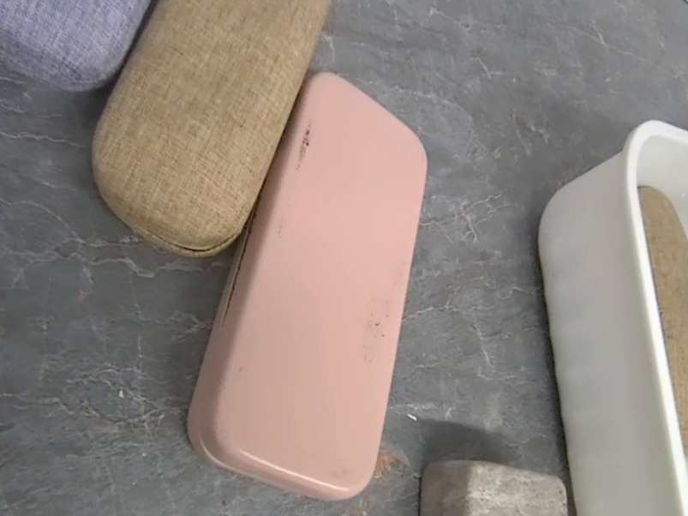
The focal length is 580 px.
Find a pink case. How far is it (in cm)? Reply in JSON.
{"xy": [290, 397], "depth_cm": 20.6}
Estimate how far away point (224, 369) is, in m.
0.20
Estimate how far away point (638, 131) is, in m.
0.30
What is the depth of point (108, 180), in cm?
19.3
